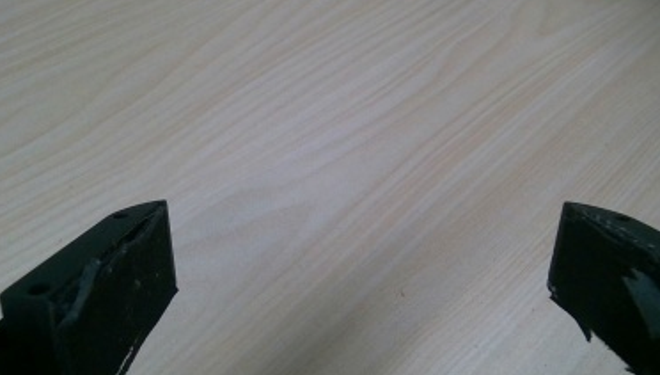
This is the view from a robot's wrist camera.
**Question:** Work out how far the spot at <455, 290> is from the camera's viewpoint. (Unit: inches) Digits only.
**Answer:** 7.1

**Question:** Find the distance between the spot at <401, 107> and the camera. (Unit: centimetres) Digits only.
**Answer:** 22.4

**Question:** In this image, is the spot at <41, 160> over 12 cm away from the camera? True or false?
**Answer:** true

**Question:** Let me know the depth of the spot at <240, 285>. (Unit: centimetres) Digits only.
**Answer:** 17.2

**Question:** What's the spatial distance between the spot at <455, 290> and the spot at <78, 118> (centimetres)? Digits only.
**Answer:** 21.2

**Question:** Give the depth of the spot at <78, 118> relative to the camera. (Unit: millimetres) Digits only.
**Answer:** 204

